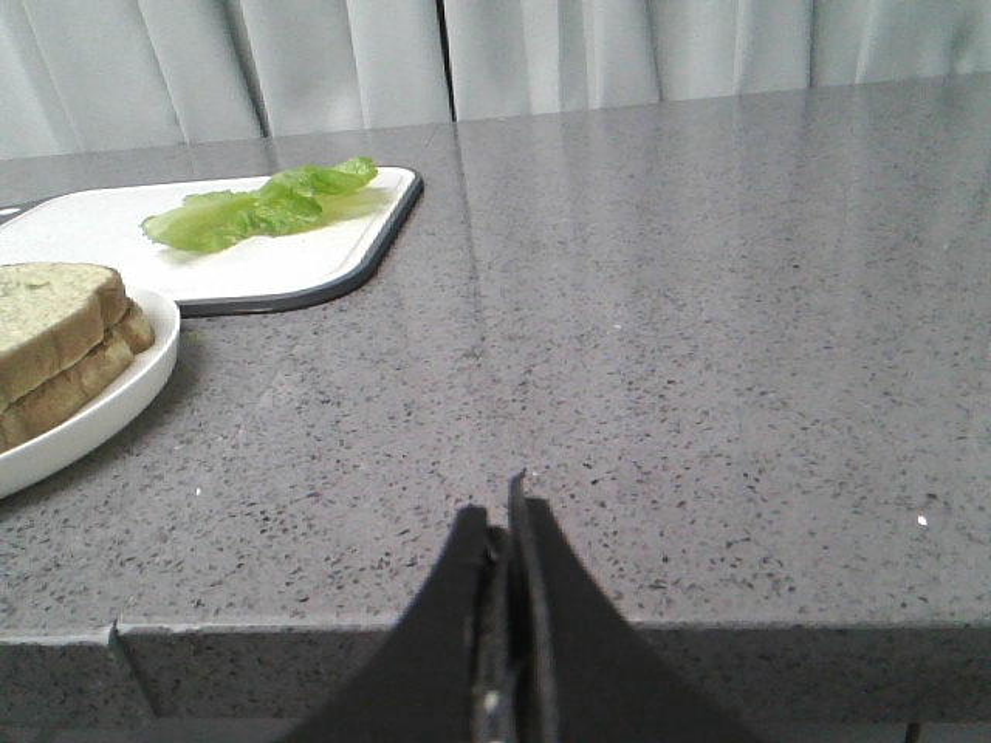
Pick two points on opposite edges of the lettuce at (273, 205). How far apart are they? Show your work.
True size ~ 14.1 cm
Opposite edges: (148, 237), (369, 182)
Apparent size = sqrt((369 - 148)**2 + (237 - 182)**2) = 228 px
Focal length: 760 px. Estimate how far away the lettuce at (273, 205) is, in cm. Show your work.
Depth = focal length * true size / apparent size = 760 * 14.1 / 228 = 47.0 cm
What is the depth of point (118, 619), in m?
0.213
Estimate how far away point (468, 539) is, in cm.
10.0
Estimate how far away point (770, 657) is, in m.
0.193
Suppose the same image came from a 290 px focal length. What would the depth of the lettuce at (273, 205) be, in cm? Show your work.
Depth = focal length * true size / apparent size = 290 * 14.1 / 228 = 17.9 cm
